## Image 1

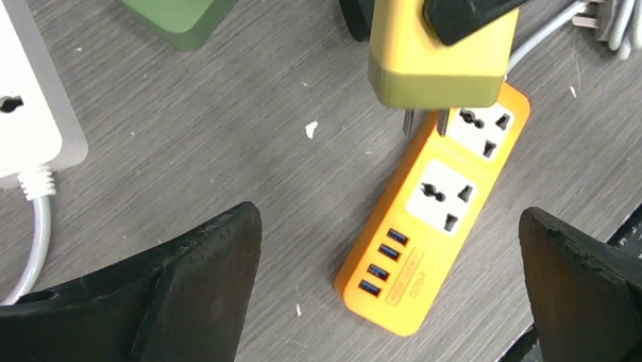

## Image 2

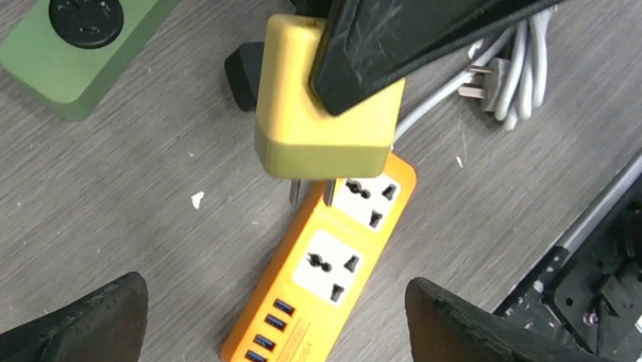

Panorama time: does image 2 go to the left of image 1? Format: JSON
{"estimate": "no"}
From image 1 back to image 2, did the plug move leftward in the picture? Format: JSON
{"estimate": "yes"}
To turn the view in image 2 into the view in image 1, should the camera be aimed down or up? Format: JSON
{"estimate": "down"}
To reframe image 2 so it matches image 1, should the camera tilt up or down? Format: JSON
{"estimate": "down"}
